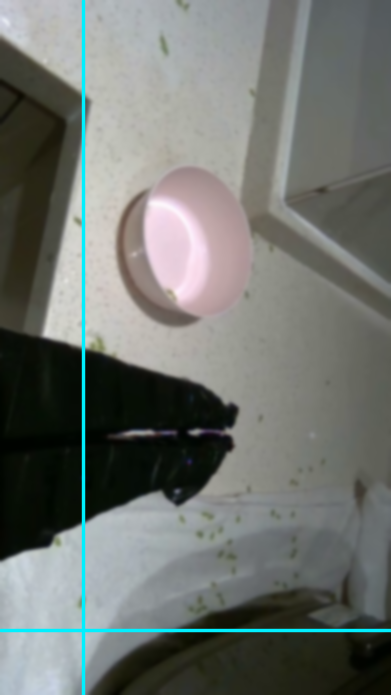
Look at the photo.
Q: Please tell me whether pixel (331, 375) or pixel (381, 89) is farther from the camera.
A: pixel (331, 375)
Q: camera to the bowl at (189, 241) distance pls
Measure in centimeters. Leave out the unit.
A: 42.4
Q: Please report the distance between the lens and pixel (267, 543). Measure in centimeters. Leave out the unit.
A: 48.8
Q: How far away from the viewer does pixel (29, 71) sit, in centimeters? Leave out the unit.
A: 35.5
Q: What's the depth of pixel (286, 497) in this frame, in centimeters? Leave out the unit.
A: 51.9
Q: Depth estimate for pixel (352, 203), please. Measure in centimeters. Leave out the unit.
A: 43.3
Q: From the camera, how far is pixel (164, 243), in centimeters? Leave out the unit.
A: 40.6
